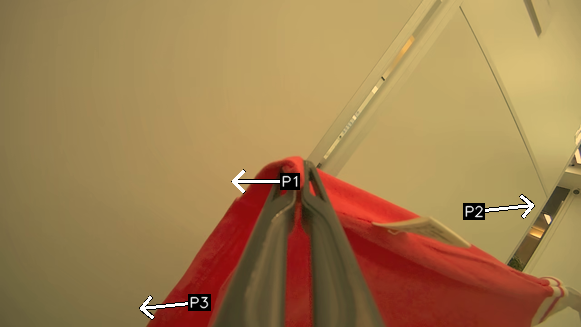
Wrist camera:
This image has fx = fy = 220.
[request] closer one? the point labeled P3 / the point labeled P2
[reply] the point labeled P3
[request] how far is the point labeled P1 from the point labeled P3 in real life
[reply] 29.2 centimetres
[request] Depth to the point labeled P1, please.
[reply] 40.0 centimetres
